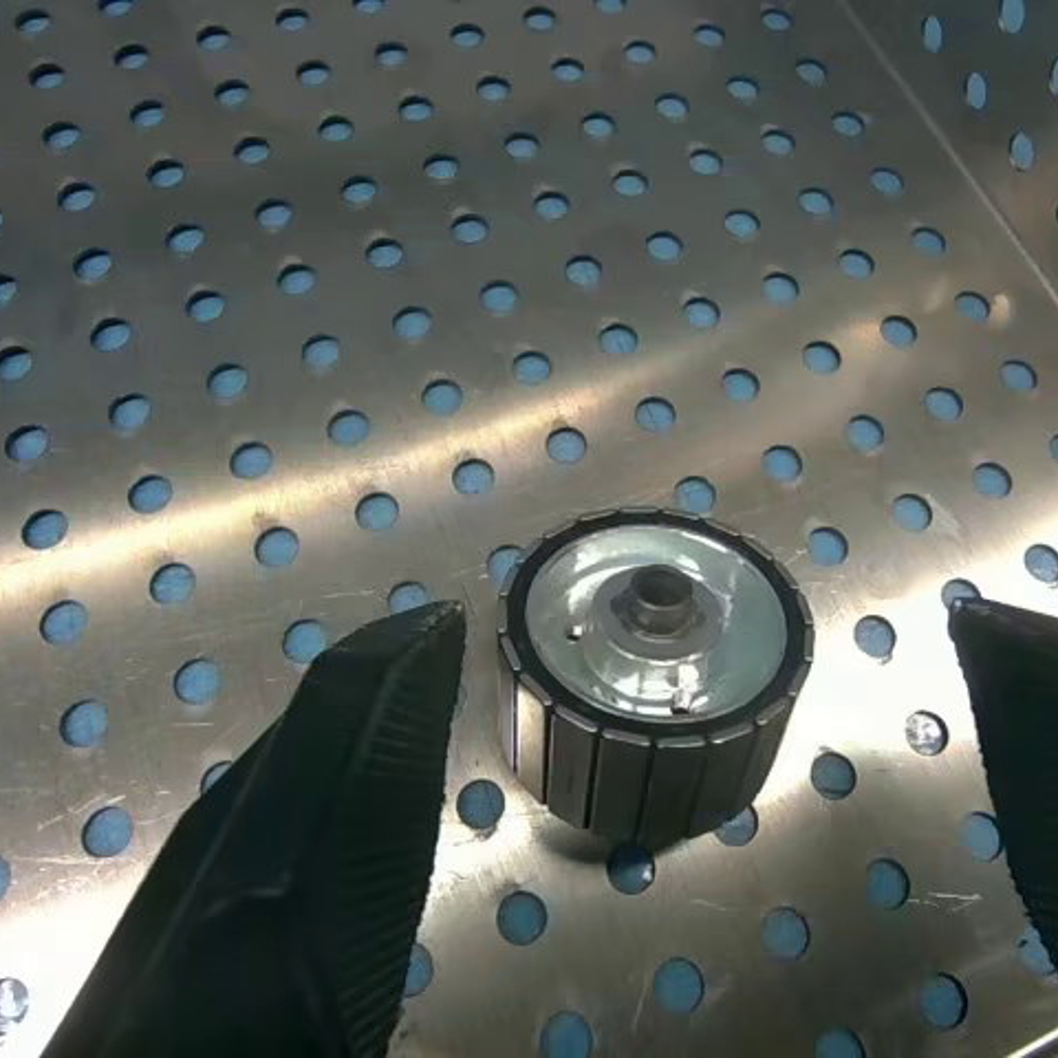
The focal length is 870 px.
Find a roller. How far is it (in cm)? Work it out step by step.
Pixel: (657, 673)
Edges: (578, 828), (701, 521)
Span in pixels = sqrt((701 - 578)^2 + (828 - 521)^2) = 331 px
Real span ≈ 4.4 cm
Distance = focal length * real span / span in pixels = 870 * 4.4 / 331 = 11.6 cm
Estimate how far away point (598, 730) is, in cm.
10.5
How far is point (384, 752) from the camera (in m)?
0.073
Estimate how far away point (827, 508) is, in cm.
16.6
